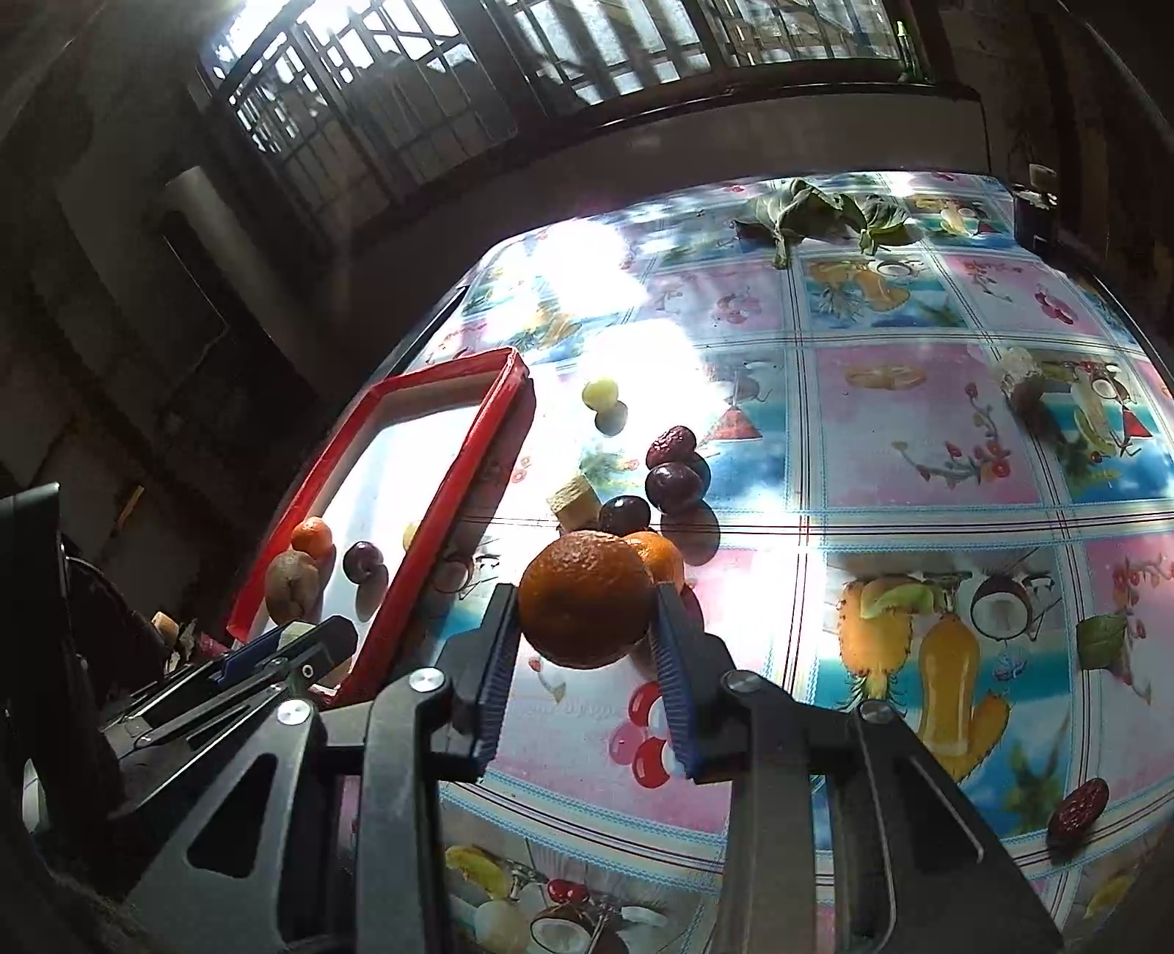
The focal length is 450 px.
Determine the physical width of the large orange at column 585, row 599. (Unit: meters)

I'd estimate 0.034 meters.

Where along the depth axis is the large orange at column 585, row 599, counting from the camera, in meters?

Maybe 0.103 meters.

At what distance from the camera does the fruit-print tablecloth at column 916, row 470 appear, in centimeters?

17.8 centimeters from the camera.

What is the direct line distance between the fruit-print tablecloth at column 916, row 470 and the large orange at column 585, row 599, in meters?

Somewhere around 0.184 meters.

